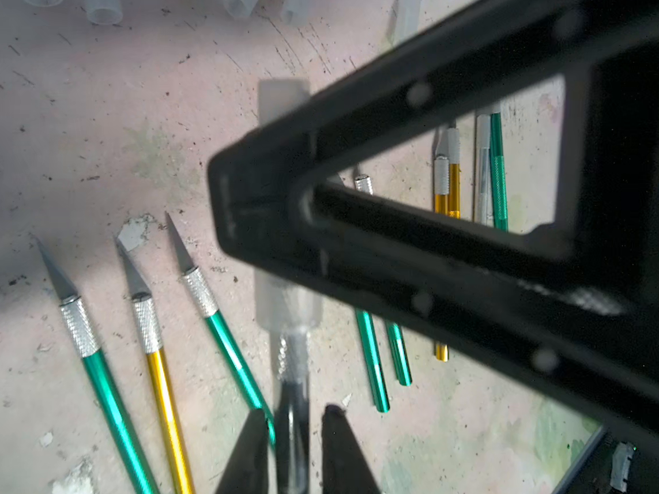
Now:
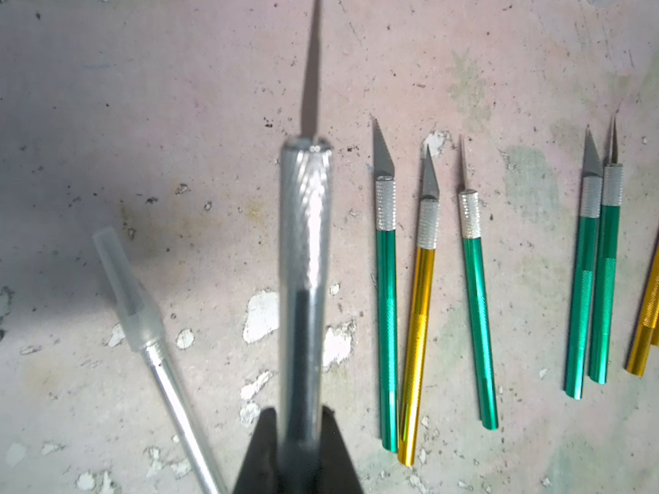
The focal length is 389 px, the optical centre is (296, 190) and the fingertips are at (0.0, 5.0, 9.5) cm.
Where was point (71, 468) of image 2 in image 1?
out of view
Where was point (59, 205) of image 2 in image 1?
out of view
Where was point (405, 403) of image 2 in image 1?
out of view
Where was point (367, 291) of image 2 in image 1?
[95, 422]
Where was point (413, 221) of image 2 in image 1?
[132, 324]
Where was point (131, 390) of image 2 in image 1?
out of view
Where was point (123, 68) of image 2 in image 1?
out of view
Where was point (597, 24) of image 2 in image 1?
[304, 43]
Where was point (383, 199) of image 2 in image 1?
[73, 323]
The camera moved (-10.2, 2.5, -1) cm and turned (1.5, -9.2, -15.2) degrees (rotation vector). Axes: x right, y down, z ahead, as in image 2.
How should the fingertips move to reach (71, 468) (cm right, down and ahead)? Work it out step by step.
Same point in image 1: out of view, so can't triangulate
Depth ≈ 13.4 cm
Right of the camera ≈ -7.7 cm
Down from the camera ≈ 9.0 cm
Offset = (right, down, depth) − fingertips = (-7.7, 9.0, 13.4) − (0.0, 5.0, 9.5) = (-7.7, 4.0, 3.9) cm
Between the fingers? no
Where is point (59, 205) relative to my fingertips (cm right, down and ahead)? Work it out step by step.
Same point in image 1: out of view, so can't triangulate
Depth ≈ 12.6 cm
Right of the camera = (x − centre x) × depth / focal length = (59 − 296) × 12.6 / 389 = -7.7 cm
Down from the camera = (y − centre y) × depth / focal length = (205 − 190) × 12.6 / 389 = 0.5 cm
Offset = (right, down, depth) − fingertips = (-7.7, 0.5, 12.6) − (0.0, 5.0, 9.5) = (-7.7, -4.5, 3.1) cm
Between the fingers? no
